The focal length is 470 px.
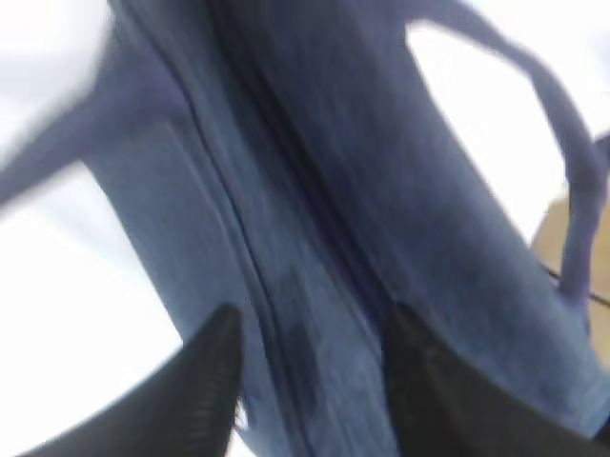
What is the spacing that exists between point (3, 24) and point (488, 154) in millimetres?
351

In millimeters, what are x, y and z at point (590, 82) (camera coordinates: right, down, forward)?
(257, -118, 427)

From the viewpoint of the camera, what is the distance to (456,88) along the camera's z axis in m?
0.38

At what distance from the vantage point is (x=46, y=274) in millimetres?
290

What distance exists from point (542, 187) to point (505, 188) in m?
0.04

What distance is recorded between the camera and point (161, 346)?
30.5 centimetres

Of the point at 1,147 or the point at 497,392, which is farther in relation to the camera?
the point at 1,147

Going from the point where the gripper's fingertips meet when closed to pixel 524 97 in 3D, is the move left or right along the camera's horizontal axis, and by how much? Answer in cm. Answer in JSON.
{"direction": "right", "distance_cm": 18.4}

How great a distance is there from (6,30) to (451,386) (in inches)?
12.41

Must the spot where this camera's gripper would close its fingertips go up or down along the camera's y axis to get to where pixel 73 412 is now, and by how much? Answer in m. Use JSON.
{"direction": "down", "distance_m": 0.091}

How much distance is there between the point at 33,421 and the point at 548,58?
475mm

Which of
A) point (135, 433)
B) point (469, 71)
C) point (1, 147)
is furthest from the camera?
point (469, 71)

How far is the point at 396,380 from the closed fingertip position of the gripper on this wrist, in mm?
25

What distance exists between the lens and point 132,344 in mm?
301

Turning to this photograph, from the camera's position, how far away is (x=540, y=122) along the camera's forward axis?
40.3 cm

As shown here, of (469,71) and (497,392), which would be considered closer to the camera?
(497,392)

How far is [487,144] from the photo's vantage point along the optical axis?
386mm

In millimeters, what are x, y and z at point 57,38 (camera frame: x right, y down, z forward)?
(-149, -105, 285)

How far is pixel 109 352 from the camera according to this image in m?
0.30

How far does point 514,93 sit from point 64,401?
0.40 m

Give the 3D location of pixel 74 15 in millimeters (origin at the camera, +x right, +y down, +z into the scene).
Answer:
(-140, -120, 287)

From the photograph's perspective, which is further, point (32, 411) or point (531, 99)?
point (531, 99)

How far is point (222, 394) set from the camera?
0.09 metres

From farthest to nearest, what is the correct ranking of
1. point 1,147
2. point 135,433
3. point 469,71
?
point 469,71, point 1,147, point 135,433

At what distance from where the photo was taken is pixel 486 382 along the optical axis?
83mm

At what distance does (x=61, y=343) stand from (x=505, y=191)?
0.34 m

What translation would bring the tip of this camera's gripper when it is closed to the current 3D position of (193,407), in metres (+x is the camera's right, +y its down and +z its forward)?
(-0.020, -0.001, -0.046)
